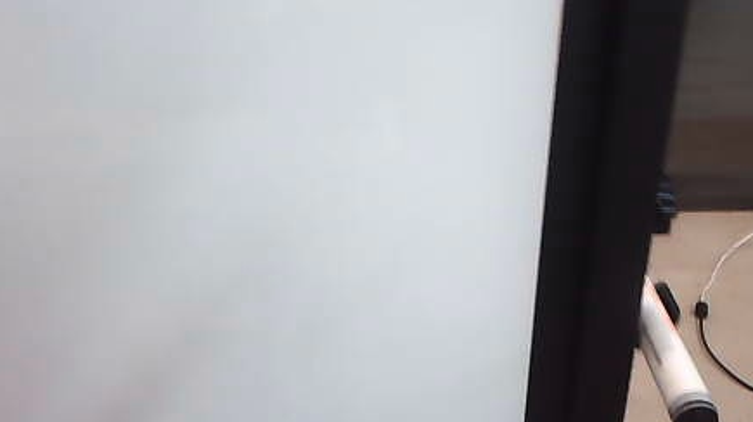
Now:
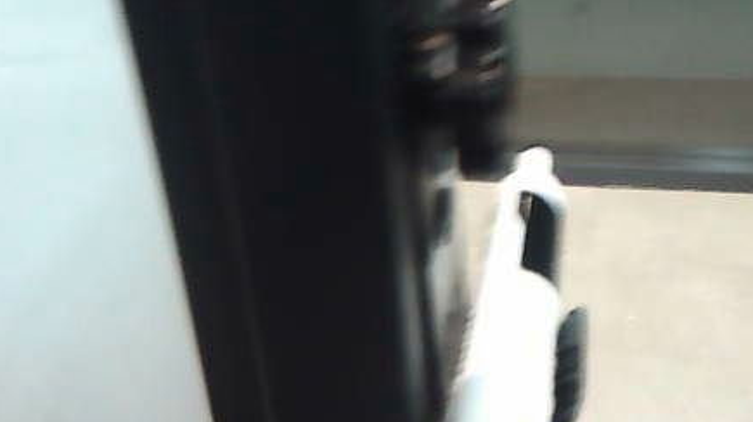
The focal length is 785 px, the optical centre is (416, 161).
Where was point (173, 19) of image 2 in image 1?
[581, 192]
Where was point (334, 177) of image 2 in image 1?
[626, 237]
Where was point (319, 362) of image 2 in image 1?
[605, 299]
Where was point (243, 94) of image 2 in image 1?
[602, 213]
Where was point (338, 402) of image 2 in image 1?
[609, 313]
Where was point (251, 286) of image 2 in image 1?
[587, 274]
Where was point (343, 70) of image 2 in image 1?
[636, 205]
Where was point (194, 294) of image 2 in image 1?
[540, 283]
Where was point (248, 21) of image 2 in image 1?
[610, 193]
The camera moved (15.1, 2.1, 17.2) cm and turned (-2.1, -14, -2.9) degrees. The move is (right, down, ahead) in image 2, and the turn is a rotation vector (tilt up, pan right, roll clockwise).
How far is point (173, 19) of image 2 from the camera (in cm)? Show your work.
Match in image 1: (581, 192)
Lens distortion: small
Without the rotation = (581, 192) rotated by (2.1, 14, 2.9) degrees = (795, 179)
Disparity in x = 795 − 173 = 622 px
Pixels from centre = 795 − 416 = 379 px
Depth = (focal length × move right − pixels from centre × move ahead) / disparity = (785 × 15.1 − 379 × 17.2) / 622 = (11853.5 − 6518.8) / 622 = 5334.7 / 622 = 8.6 cm
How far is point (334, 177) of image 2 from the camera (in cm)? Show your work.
Match in image 1: (626, 237)
Lens distortion: small
Without the rotation = (626, 237) rotated by (2.1, 14, 2.9) degrees = (845, 231)
Disparity in x = 845 − 334 = 511 px
Pixels from centre = 845 − 416 = 429 px
Depth = (focal length × move right − pixels from centre × move ahead) / disparity = (785 × 15.1 − 429 × 17.2) / 511 = (11853.5 − 7378.8) / 511 = 4474.7 / 511 = 8.8 cm
